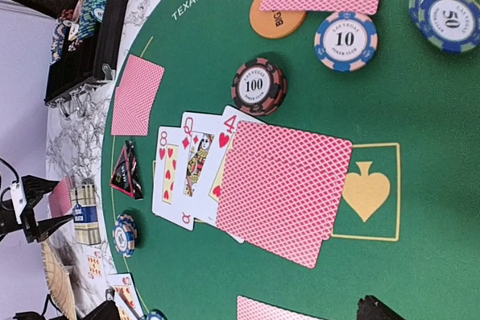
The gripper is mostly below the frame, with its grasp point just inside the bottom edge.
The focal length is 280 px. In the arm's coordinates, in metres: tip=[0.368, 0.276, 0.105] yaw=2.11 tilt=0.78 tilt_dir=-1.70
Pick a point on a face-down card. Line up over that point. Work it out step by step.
Face-down card: pixel (280, 193)
Going straight down, the gripper lands at: (327, 258)
Offset right in the image: about -0.035 m
Offset up in the image: about 0.042 m
Image right, in the arm's axes = (cos(yaw), sin(yaw)) = (cos(2.11), sin(2.11)) = (-0.513, 0.858)
Image up, in the arm's axes = (-sin(yaw), cos(yaw)) = (-0.858, -0.513)
Move = offset right * image right + offset up * image up = -0.035 * (-0.513, 0.858) + 0.042 * (-0.858, -0.513) = (-0.018, -0.052) m
New position = tip + move = (0.368, 0.276) + (-0.018, -0.052) = (0.350, 0.224) m
Length of the move = sqrt((-0.018)^2 + (-0.052)^2) = 0.055 m
Lined up before the move (within 0.02 m)? 0.055 >= 0.02, so no
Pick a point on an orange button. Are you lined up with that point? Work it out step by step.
Orange button: pixel (276, 21)
Going straight down, the gripper lands at: (327, 258)
Offset right in the image: about -0.029 m
Offset up in the image: about 0.164 m
Image right, in the arm's axes = (cos(yaw), sin(yaw)) = (cos(2.11), sin(2.11)) = (-0.513, 0.858)
Image up, in the arm's axes = (-sin(yaw), cos(yaw)) = (-0.858, -0.513)
Move = offset right * image right + offset up * image up = -0.029 * (-0.513, 0.858) + 0.164 * (-0.858, -0.513) = (-0.126, -0.109) m
New position = tip + move = (0.368, 0.276) + (-0.126, -0.109) = (0.242, 0.167) m
Length of the move = sqrt((-0.126)^2 + (-0.109)^2) = 0.167 m
Lined up (within 0.02 m)? 0.167 >= 0.02, so no
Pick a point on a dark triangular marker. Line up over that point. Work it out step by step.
Dark triangular marker: pixel (125, 171)
Going straight down, the gripper lands at: (327, 258)
Offset right in the image: about -0.222 m
Offset up in the image: about 0.062 m
Image right, in the arm's axes = (cos(yaw), sin(yaw)) = (cos(2.11), sin(2.11)) = (-0.513, 0.858)
Image up, in the arm's axes = (-sin(yaw), cos(yaw)) = (-0.858, -0.513)
Move = offset right * image right + offset up * image up = -0.222 * (-0.513, 0.858) + 0.062 * (-0.858, -0.513) = (0.061, -0.222) m
New position = tip + move = (0.368, 0.276) + (0.061, -0.222) = (0.429, 0.054) m
Length of the move = sqrt(0.061^2 + (-0.222)^2) = 0.230 m
Lined up before the move (within 0.02 m)? 0.230 >= 0.02, so no
